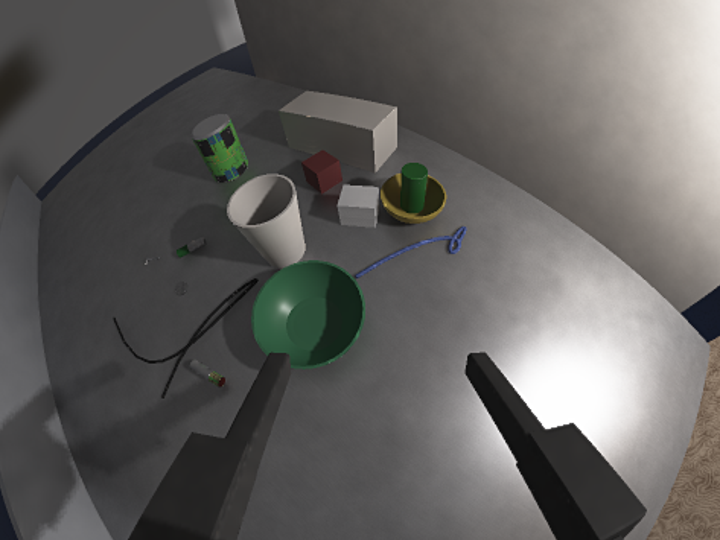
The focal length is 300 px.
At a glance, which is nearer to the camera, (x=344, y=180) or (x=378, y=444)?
(x=378, y=444)

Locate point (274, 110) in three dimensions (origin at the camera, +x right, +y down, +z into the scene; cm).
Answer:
(-20.2, -37.8, 63.1)

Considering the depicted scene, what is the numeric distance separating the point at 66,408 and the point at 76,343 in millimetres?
120

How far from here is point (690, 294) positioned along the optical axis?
37.9 cm

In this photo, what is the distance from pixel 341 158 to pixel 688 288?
78.7cm

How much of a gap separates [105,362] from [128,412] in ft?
0.33

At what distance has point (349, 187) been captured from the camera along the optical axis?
410mm

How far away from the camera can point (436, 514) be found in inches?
9.18

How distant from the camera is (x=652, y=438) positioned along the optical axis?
22.1 cm

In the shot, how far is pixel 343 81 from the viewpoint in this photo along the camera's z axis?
0.79 m

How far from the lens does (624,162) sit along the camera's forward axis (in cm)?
38.3

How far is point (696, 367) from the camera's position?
24.8 centimetres

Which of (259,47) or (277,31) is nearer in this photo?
(277,31)

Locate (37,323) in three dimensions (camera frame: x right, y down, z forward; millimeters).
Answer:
(-699, 111, 381)

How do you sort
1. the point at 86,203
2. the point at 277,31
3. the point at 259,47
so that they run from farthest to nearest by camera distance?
1. the point at 259,47
2. the point at 277,31
3. the point at 86,203

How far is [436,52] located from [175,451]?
32.88 inches

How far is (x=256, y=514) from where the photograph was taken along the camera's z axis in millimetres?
242
